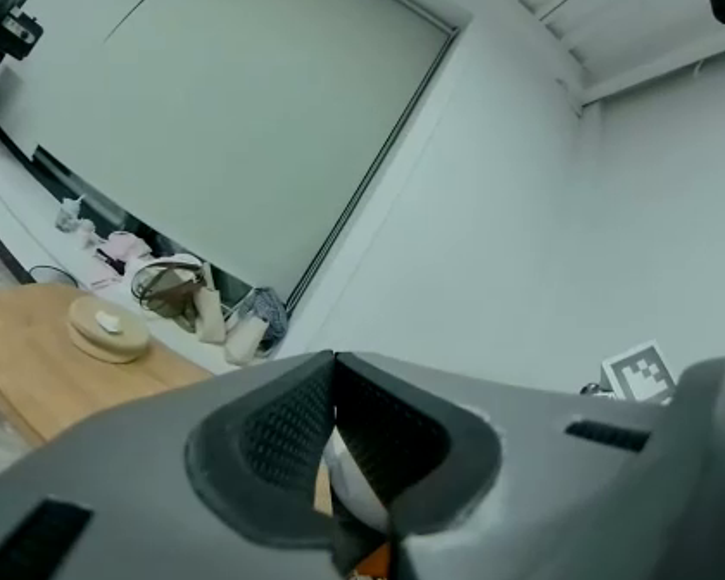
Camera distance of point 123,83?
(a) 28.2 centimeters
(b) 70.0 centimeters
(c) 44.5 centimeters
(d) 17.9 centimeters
b
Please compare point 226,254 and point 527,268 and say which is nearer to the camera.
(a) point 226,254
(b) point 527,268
a
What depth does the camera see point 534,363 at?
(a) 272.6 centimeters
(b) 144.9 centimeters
b
